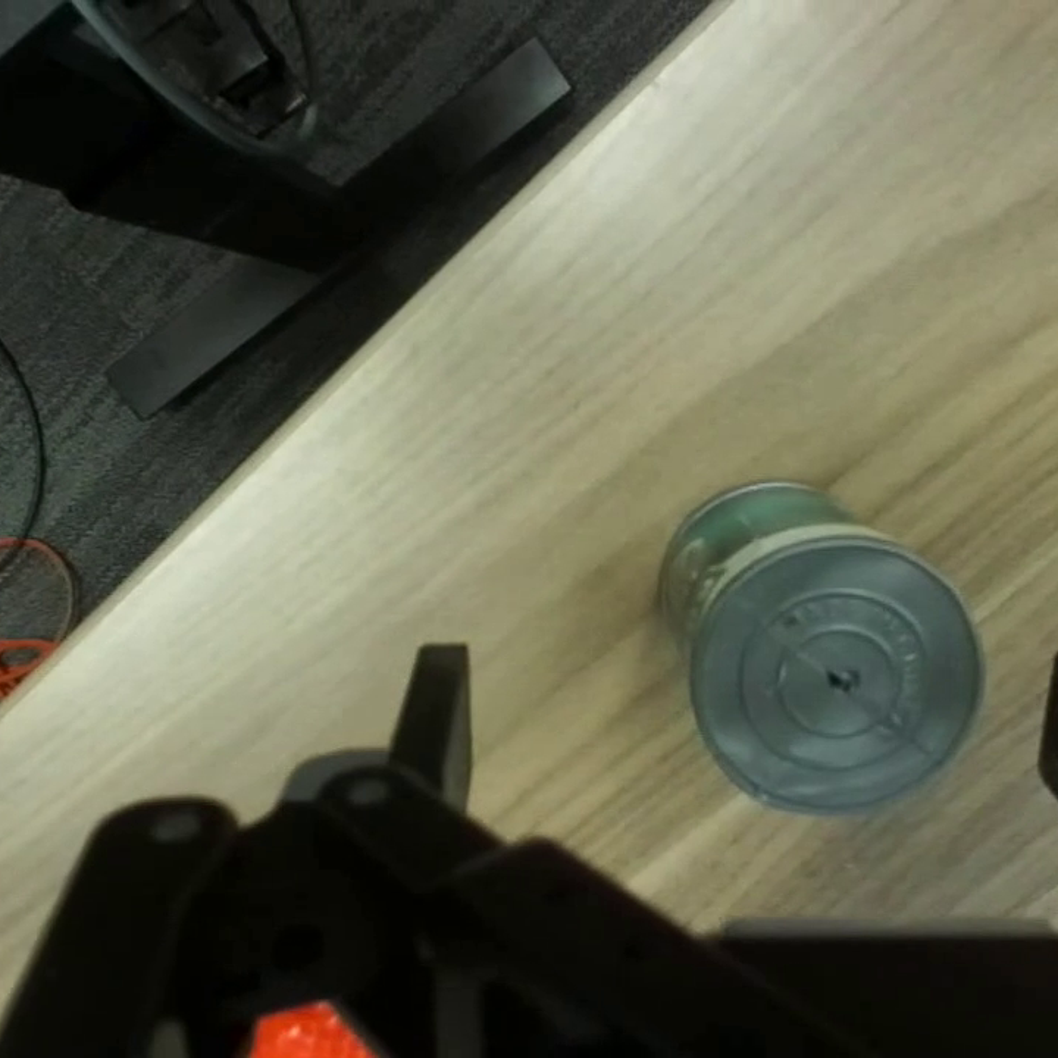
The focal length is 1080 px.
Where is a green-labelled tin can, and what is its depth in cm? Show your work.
Pixel: (819, 622)
Edge pixels: (689, 683), (960, 600)
Span in pixels = sqrt((960 - 689)^2 + (683 - 600)^2) = 283 px
Actual span: about 4.3 cm
Depth = focal length * actual span / span in pixels = 1080 * 4.3 / 283 = 16.4 cm
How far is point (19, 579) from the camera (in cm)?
132.9
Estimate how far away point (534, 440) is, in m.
0.225
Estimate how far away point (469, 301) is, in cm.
22.0
